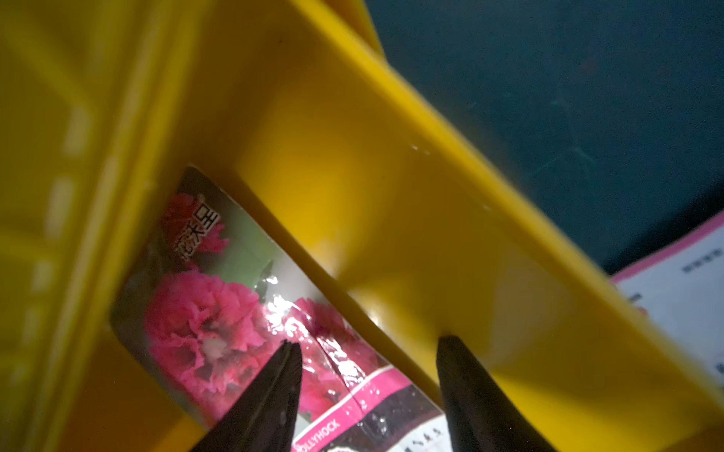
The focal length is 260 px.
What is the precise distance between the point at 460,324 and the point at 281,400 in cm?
6.5

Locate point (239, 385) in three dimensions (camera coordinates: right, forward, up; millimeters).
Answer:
(-54, 117, -66)

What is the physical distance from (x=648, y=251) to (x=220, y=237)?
14.9 centimetres

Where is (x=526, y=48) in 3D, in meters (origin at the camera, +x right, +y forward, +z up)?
(0.050, 0.076, 0.050)

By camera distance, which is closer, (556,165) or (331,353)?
(556,165)

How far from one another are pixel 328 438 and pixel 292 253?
77mm

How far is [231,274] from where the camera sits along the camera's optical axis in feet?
0.348

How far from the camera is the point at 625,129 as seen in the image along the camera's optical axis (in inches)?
2.92

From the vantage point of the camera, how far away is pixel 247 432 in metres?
0.065

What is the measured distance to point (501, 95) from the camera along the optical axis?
0.080 meters

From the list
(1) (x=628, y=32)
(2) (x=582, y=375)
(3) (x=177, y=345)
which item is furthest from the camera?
(3) (x=177, y=345)

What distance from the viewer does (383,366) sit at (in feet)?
0.337

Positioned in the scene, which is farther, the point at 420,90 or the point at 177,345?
the point at 177,345

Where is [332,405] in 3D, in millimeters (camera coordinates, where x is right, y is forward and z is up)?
(-12, 109, -69)

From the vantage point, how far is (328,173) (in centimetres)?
9.2

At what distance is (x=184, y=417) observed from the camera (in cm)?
13.3

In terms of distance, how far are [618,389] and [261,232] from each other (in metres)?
0.136

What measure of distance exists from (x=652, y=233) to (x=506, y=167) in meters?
0.047

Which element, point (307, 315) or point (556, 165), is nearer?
point (556, 165)

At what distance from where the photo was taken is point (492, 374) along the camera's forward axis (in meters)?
0.097

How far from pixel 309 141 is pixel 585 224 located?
96mm

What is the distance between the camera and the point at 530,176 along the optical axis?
8.3 cm

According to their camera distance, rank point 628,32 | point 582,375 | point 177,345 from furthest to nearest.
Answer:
1. point 177,345
2. point 582,375
3. point 628,32
